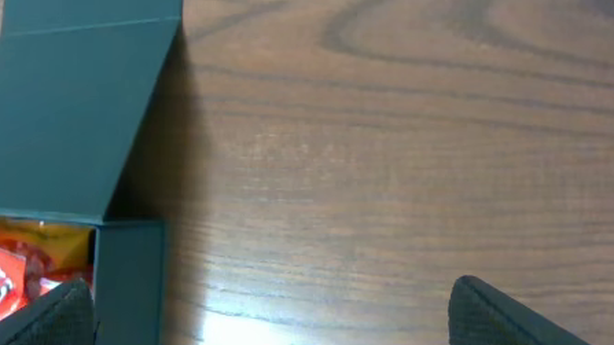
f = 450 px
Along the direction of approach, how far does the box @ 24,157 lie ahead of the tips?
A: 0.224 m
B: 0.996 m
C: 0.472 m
A: 0.224 m
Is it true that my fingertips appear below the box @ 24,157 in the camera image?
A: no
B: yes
B: yes
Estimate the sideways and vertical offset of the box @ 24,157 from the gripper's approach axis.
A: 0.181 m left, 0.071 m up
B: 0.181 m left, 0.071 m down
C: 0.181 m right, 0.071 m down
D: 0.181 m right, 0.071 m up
B: 0.181 m left, 0.071 m down
